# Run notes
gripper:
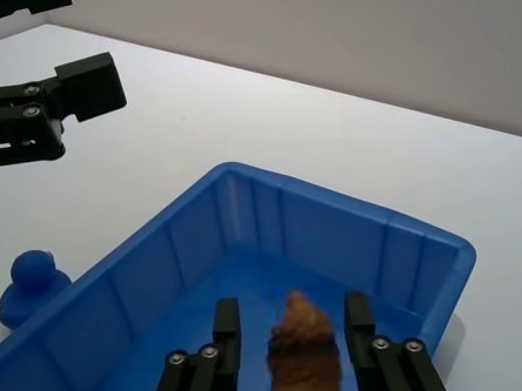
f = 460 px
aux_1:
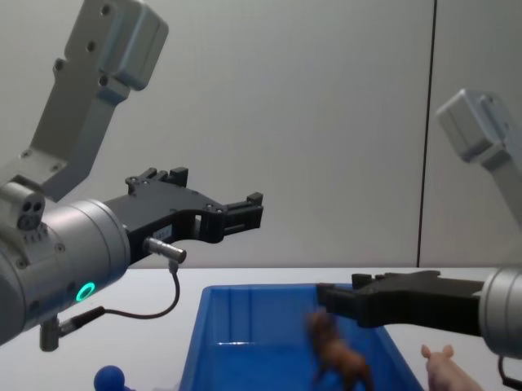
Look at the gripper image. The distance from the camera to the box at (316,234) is 31.0 centimeters.
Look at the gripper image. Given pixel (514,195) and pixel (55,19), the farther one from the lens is pixel (55,19).
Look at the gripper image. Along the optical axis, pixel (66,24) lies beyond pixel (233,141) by 31.1 centimeters.
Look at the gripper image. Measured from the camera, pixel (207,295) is 32.5 centimeters away.
